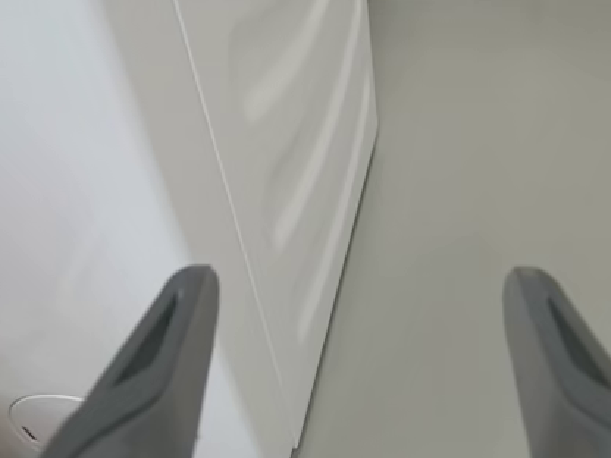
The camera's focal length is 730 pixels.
Input: Tell me whether the white washing machine at (60,85) is closer to the camera than pixel (313,348). True or false?
Output: True
Input: How far back from the lens is pixel (2,66)? No need to be exact.
Output: 245 mm
Input: How far is pixel (592,68) from where the picture was taken? No need to be exact.
Output: 755 mm
Input: If you stretched a string from the white washing machine at (60,85) straight to pixel (592,68), how long would it be? No need to be exact.
Output: 656 mm
Input: How much more distant than pixel (507,113) is pixel (605,13)? No need to be exact.
Output: 117 mm
Input: quick q: pixel (253,75) under 600 mm from the cam? True or false?
Output: True
Input: Please tell me the depth of pixel (135,270) as seen from the camera. No need to be exact.
Output: 309 mm
